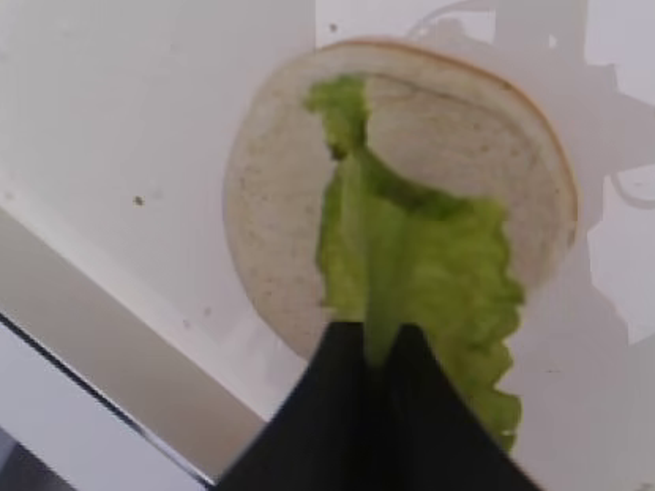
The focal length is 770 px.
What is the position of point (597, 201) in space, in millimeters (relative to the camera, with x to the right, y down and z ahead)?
(68, -11, 190)

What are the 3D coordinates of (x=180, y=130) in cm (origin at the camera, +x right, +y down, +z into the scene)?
(-4.0, -3.2, 21.2)

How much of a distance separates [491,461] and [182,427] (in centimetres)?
15.7

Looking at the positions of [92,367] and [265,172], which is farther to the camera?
[92,367]

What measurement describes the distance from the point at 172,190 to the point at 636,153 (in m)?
0.12

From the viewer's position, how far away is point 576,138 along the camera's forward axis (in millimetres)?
186

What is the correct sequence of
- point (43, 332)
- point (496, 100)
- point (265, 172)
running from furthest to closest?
point (43, 332)
point (265, 172)
point (496, 100)

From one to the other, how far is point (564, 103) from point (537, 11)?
0.076 ft

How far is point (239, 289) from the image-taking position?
0.22m

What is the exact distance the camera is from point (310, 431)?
8.8 cm

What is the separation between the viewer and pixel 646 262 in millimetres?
193

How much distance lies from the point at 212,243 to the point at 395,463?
0.14 meters

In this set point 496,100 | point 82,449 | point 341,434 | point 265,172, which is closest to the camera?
point 341,434

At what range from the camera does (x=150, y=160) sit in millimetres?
217

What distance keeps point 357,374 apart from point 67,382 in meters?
0.18

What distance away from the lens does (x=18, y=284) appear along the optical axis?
0.22 m

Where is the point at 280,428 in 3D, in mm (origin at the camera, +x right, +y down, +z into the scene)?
(-5, 20, 89)

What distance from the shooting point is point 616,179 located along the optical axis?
0.19 m

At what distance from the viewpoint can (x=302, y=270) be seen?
0.662 feet

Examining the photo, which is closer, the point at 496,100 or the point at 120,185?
the point at 496,100

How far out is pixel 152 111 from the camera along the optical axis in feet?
0.69

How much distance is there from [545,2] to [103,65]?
11.8 centimetres

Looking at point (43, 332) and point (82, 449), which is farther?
point (82, 449)
